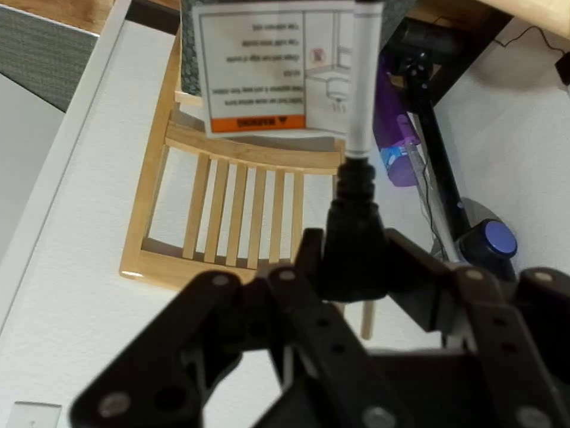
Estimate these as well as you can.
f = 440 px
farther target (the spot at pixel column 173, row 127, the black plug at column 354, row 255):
The spot at pixel column 173, row 127
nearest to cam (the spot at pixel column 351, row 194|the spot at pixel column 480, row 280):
The spot at pixel column 480, row 280
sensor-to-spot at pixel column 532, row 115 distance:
1042 mm
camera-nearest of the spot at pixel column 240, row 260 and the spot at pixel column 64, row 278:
The spot at pixel column 64, row 278
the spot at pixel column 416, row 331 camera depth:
1013 mm
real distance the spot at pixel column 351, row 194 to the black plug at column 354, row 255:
22 mm
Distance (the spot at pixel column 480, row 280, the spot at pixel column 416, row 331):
954 mm
